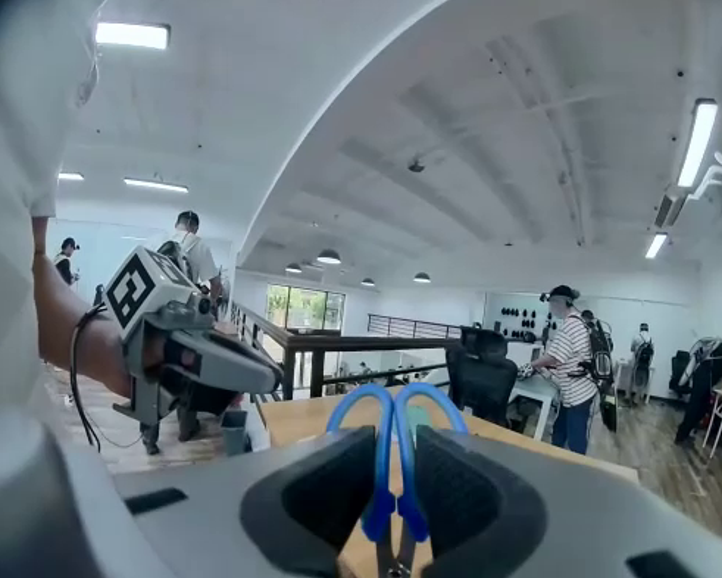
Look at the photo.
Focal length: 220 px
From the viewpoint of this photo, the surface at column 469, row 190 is 3.74 m away.
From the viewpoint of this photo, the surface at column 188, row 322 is 0.21 m away.
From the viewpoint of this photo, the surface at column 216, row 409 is 0.20 m away.
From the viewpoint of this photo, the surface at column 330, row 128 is 1.14 m away.
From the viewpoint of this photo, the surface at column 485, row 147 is 2.59 m away.
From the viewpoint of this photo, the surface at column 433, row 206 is 4.49 m away.
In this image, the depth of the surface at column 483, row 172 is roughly 3.02 m.
